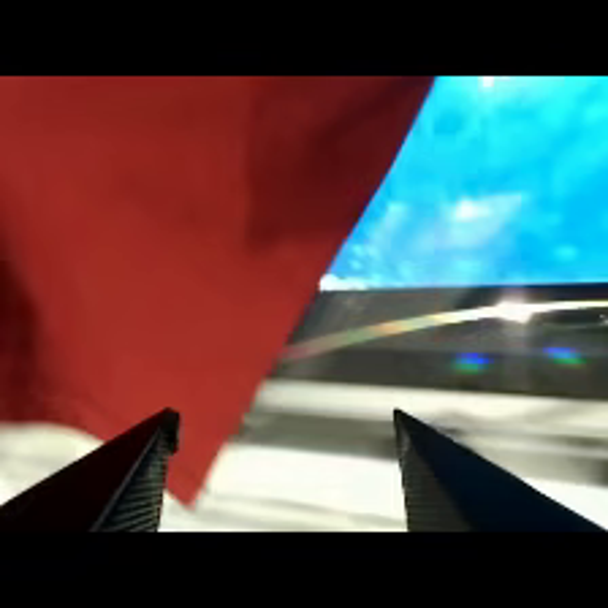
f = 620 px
depth of the surface at <522, 492>
Answer in cm.
Answer:
10.7
What's the distance from my viewpoint to the surface at <536, 185>, in cm?
Answer:
21.4
When you look at this picture and think about how far things are from the camera, which would you say is nearer, the surface at <530, 142> or the surface at <139, 443>?
Answer:
surface at <139, 443>
Give me the depth of the surface at <481, 177>. Answer in cm.
Answer:
22.0
Distance of the surface at <498, 166> from the lens, in cm?
Answer:
21.5
Give me the depth of the surface at <90, 473>. Answer in cm.
Answer:
12.8
